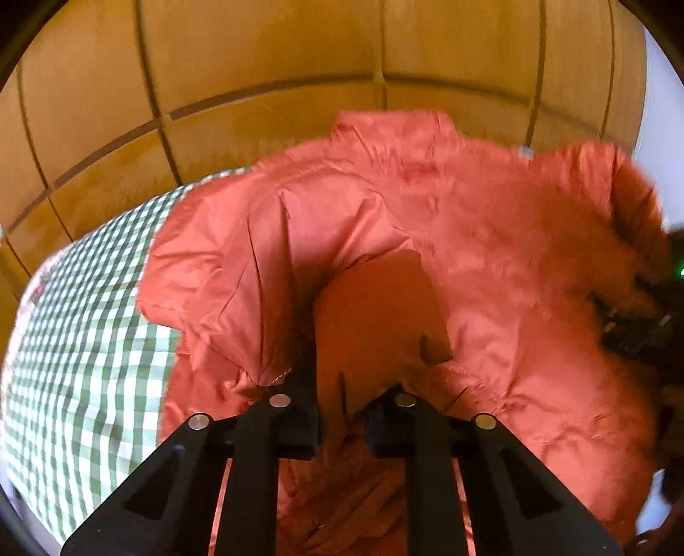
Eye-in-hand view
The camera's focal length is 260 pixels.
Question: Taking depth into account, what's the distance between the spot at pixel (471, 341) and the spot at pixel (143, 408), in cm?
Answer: 22.9

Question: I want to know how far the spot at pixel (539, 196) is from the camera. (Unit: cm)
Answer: 25.0

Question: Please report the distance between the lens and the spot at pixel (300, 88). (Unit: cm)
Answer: 33.6

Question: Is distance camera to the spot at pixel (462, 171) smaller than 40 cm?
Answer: yes

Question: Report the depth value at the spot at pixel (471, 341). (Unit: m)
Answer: 0.144

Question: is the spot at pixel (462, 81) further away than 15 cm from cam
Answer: yes

